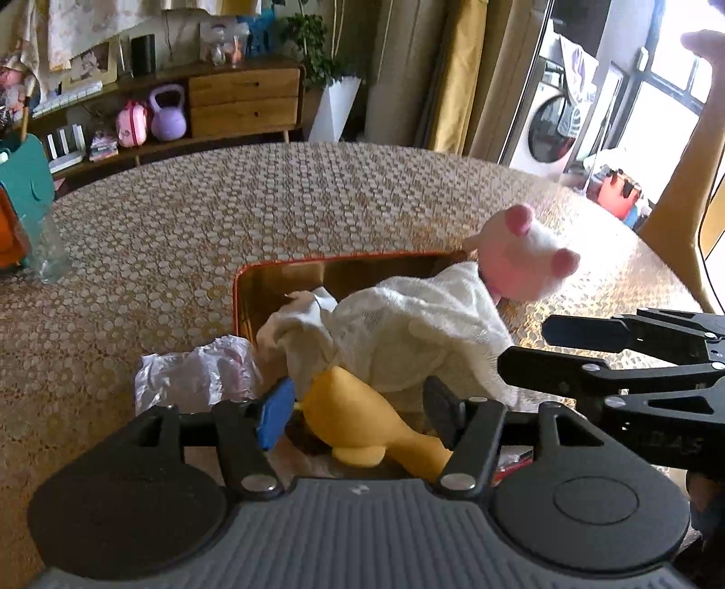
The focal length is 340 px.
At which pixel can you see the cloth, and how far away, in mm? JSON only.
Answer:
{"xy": [408, 331], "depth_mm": 193}

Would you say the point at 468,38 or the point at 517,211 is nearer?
the point at 517,211

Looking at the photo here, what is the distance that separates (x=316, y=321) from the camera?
19.9 centimetres

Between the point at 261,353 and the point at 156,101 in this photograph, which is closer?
the point at 261,353

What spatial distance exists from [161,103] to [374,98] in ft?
3.410

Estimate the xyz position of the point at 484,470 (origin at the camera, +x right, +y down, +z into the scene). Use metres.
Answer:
(0.027, 0.036, 0.063)

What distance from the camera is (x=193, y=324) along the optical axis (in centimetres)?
26.9

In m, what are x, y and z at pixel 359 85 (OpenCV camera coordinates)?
(-0.001, -1.075, 1.444)

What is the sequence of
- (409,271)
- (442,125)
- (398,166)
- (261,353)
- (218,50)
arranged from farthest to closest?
(442,125), (218,50), (398,166), (409,271), (261,353)

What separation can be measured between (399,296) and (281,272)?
10.2 cm

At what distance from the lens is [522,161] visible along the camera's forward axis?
5.457ft

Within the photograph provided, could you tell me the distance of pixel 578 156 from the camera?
199.3 cm

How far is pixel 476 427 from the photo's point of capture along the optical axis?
8.2cm

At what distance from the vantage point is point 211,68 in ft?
3.652

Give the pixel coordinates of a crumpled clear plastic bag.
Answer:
[195, 376]

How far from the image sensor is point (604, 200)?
1.957 metres

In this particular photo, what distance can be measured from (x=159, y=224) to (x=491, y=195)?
1.619 ft

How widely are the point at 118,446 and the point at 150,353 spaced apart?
0.711 ft

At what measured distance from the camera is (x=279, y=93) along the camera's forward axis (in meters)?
1.273

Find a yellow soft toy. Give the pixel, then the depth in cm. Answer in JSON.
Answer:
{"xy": [358, 422], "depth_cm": 17.0}
